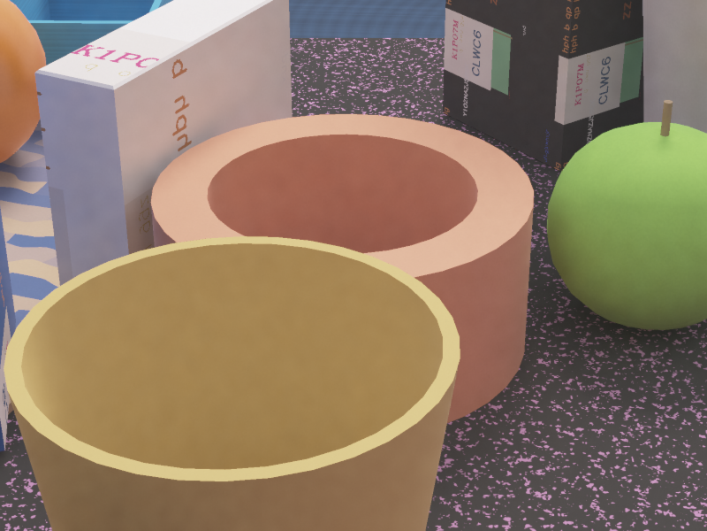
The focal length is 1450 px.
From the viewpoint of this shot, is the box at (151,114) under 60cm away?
Yes
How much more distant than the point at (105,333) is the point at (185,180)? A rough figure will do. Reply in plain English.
13cm more distance.
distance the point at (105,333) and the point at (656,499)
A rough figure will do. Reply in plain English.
It's about 15cm.
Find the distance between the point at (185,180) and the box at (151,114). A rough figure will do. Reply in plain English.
About 2cm apart.
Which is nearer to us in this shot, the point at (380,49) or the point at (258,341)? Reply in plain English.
It's the point at (258,341).
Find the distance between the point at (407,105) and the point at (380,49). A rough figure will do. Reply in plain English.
Straight line: 6cm.
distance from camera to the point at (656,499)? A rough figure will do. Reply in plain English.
Depth: 36cm.
